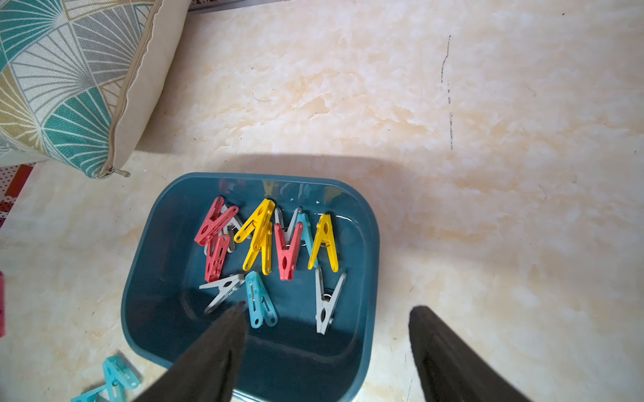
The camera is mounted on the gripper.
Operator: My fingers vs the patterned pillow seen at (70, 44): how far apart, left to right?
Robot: left 28.8 cm
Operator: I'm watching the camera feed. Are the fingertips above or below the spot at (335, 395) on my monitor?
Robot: above
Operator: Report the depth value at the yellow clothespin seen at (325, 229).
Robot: 23.9 cm
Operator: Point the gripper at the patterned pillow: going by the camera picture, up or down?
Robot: up
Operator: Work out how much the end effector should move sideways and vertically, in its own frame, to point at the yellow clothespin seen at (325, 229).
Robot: right 0.1 cm and down 4.7 cm
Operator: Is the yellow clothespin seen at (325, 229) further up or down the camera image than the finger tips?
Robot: up
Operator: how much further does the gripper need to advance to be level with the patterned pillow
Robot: 23.5 cm
